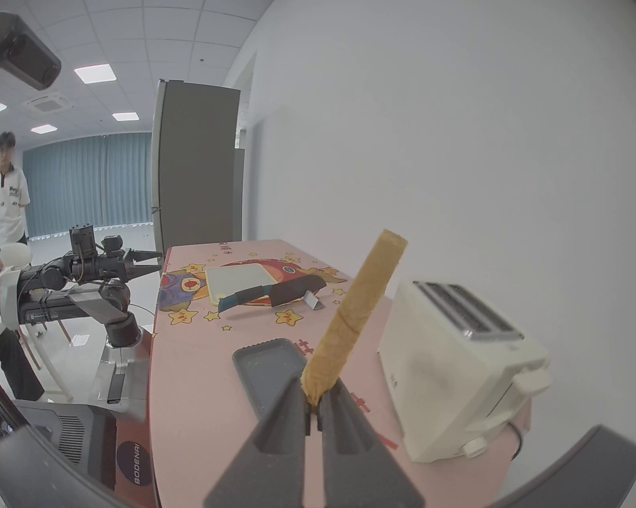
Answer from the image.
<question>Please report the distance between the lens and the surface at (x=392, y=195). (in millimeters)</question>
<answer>558</answer>
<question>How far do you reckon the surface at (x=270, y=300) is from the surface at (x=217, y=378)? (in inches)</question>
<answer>8.9</answer>
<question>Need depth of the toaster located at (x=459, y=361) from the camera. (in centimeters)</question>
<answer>15.6</answer>
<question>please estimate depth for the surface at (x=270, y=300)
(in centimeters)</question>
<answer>47.1</answer>
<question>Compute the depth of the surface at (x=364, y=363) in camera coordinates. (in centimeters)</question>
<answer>33.4</answer>
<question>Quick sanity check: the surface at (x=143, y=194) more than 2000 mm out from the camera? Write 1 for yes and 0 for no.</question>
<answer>1</answer>
